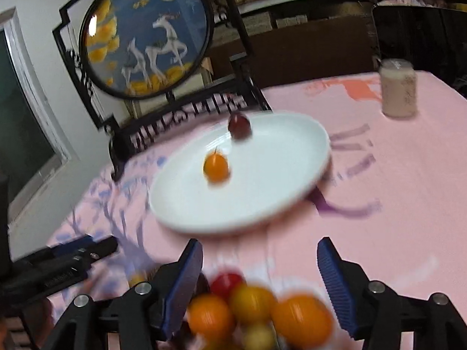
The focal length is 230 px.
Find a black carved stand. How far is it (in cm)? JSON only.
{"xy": [231, 93], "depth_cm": 48.8}
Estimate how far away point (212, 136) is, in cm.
40.1
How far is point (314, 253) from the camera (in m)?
0.20
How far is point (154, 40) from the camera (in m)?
0.38
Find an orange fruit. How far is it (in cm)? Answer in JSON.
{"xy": [301, 317], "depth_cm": 12.6}
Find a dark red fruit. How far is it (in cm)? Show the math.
Pixel: (238, 127)
Edge pixels: (233, 114), (244, 138)
Apparent span = √((244 − 233)² + (138 − 114)²) = 26 px
Real span ≈ 4.5 cm
Depth = focal length × real span ÷ apparent span = 230 × 4.5 ÷ 26 = 39.8 cm
